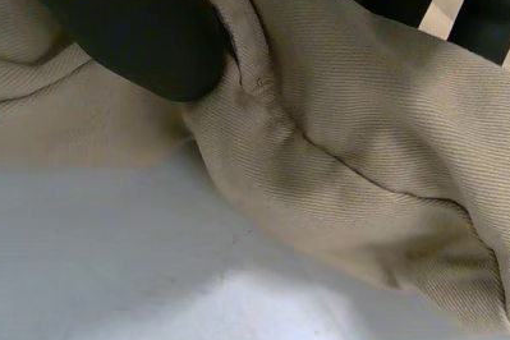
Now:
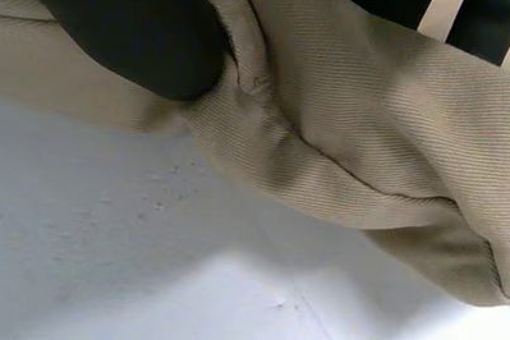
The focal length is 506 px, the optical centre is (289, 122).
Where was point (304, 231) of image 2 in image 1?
[360, 294]
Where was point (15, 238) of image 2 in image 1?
[90, 326]
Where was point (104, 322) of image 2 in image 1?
out of view
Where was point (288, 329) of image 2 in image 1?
out of view
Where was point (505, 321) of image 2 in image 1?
out of view
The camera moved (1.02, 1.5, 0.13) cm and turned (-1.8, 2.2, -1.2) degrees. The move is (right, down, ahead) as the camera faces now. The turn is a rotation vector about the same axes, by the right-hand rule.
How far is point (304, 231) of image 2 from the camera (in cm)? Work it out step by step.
In image 1: (360, 294)
Lens distortion: small
Corrected for the turn = (360, 294) rotated by (1.8, -2.2, 1.2) degrees = (336, 277)
Disparity in y = 277 - 231 = 46 px
Pixels from centre = 277 - 122 = 155 px
Depth = (focal length * move down - pixels from centre * move ahead) / disparity = (506 * 1.5 - 155 * 0.13) / 46 = (759 - 20.15) / 46 = 738.85 / 46 = 16.1 cm
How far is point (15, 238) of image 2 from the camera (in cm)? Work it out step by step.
In image 1: (90, 326)
Lens distortion: small
Corrected for the turn = (90, 326) rotated by (1.8, -2.2, 1.2) degrees = (66, 306)
Disparity in y = 306 - 238 = 68 px
Pixels from centre = 306 - 122 = 184 px
Depth = (focal length * move down - pixels from centre * move ahead) / disparity = (506 * 1.5 - 184 * 0.13) / 68 = (759 - 23.92) / 68 = 735.08 / 68 = 10.8 cm
